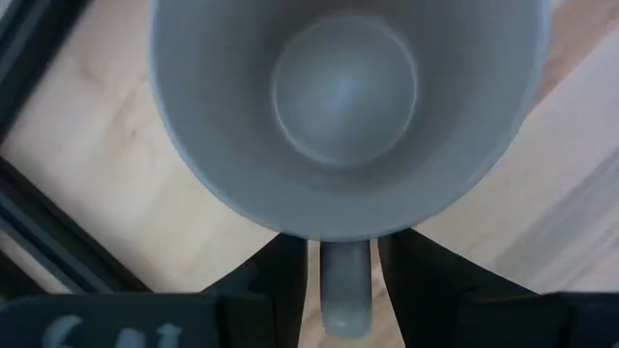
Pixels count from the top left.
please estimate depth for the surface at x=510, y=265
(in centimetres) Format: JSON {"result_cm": 17.1}
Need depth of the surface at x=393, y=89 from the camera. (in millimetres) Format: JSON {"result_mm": 120}
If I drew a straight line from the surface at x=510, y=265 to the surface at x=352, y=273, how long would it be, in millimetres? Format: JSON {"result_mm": 125}
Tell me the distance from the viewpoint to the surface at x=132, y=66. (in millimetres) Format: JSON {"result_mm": 184}
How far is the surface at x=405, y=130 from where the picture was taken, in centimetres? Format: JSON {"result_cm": 12.0}
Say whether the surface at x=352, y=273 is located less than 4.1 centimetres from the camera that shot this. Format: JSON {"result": false}
